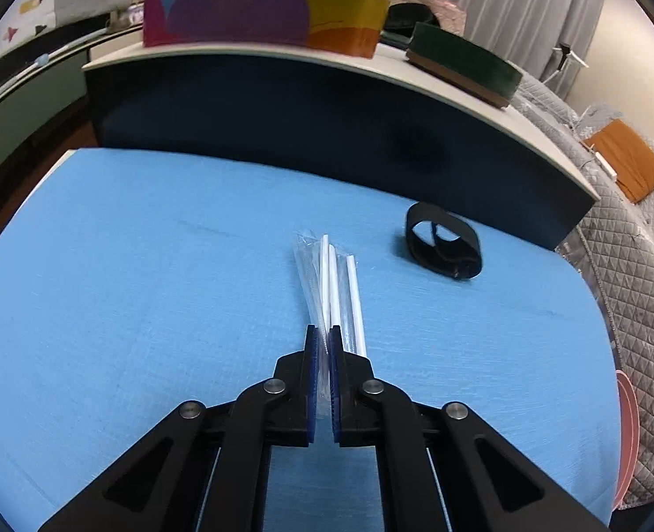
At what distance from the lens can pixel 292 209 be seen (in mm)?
193

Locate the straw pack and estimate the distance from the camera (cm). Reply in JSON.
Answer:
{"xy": [331, 287], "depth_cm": 15.2}

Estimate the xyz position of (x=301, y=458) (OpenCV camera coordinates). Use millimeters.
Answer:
(-12, 90, 103)

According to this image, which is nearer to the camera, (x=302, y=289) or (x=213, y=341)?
(x=213, y=341)

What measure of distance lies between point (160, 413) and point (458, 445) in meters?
0.12

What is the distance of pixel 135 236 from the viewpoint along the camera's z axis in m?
0.15

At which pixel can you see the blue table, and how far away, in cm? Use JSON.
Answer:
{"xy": [148, 265], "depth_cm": 14.2}

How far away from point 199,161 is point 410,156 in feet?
0.59

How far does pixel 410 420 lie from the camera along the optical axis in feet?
0.20

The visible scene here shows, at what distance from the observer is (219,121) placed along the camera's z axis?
7.69 inches

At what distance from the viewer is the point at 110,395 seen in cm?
9.3

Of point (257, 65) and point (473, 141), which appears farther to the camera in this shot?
point (473, 141)

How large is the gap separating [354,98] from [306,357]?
0.18 meters

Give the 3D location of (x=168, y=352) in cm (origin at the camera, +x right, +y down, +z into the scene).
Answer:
(-8.1, 4.4, 11.7)

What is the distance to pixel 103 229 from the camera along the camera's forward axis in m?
0.15

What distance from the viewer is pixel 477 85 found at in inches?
8.00

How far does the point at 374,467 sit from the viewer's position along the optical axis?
0.346 ft

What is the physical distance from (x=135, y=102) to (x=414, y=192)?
281mm

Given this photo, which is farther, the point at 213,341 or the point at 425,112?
the point at 425,112
